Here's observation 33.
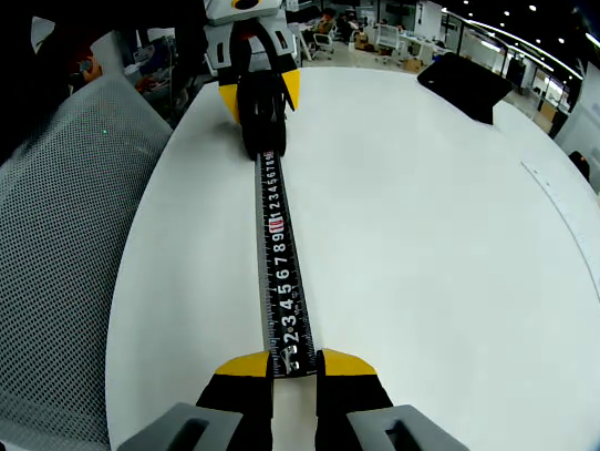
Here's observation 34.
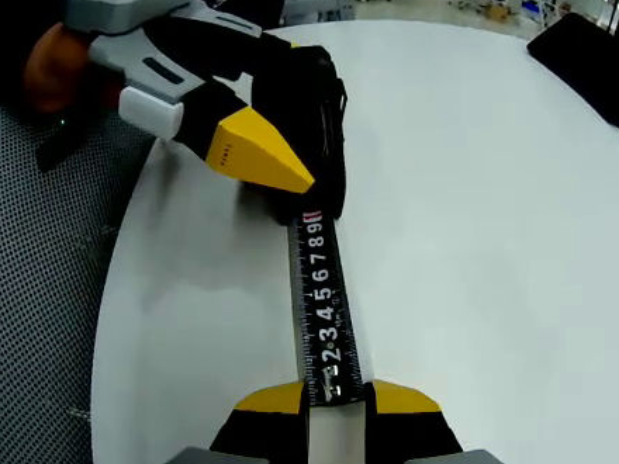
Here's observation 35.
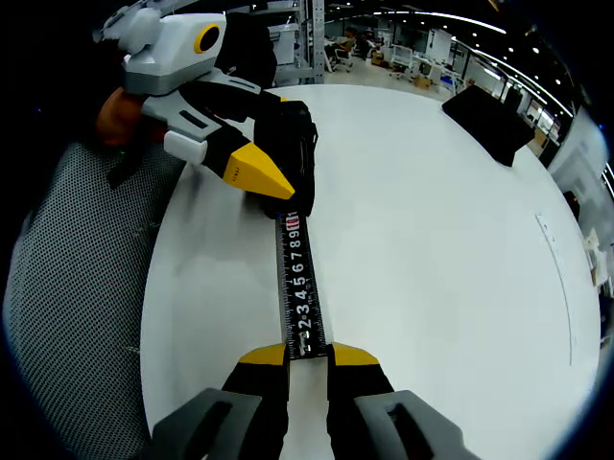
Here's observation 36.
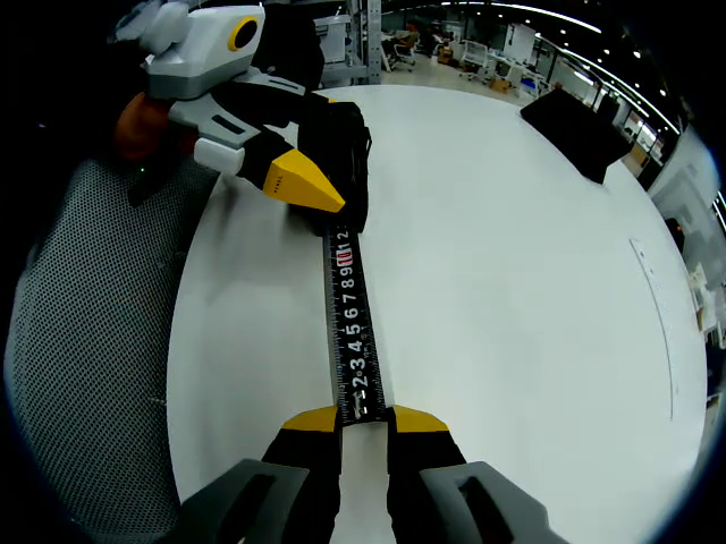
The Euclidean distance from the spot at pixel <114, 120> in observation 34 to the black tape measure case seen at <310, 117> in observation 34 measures 0.224 meters.
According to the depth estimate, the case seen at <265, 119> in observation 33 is 0.223 meters from the camera.
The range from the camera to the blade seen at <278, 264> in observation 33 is 0.151 meters.
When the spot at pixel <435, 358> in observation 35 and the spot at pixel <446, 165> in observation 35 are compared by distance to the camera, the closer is the spot at pixel <435, 358> in observation 35.
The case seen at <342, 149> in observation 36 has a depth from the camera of 0.146 meters.
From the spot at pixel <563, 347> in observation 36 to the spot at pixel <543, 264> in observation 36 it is 0.072 meters.
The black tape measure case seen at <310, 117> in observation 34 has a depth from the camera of 0.155 meters.
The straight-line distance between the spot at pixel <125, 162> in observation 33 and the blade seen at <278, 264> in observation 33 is 0.252 meters.
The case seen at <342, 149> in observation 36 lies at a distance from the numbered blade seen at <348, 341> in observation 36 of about 0.127 meters.
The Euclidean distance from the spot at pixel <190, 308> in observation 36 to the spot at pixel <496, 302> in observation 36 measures 0.234 meters.
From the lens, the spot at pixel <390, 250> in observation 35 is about 0.159 meters away.
